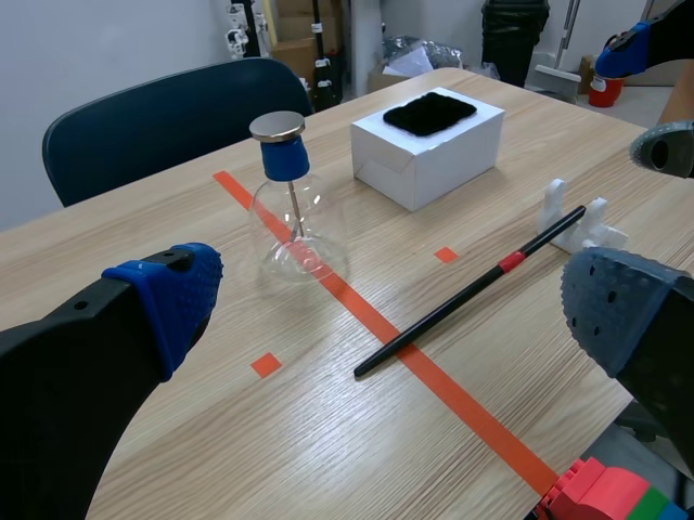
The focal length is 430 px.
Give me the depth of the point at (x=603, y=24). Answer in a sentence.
The point at (x=603, y=24) sits 2151 mm from the camera.
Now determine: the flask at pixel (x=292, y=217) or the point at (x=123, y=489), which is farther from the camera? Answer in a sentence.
Checking the flask at pixel (x=292, y=217) against the point at (x=123, y=489), the farther from the camera turns out to be the flask at pixel (x=292, y=217).
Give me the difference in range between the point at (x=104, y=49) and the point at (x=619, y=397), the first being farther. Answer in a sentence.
Relative to the camera, the point at (x=104, y=49) is deeper than the point at (x=619, y=397) by 1063 mm.
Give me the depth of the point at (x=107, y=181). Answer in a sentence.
Seen from the camera, the point at (x=107, y=181) lies at a depth of 630 mm.
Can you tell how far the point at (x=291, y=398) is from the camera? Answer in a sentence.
The point at (x=291, y=398) lies at roughly 340 mm from the camera.
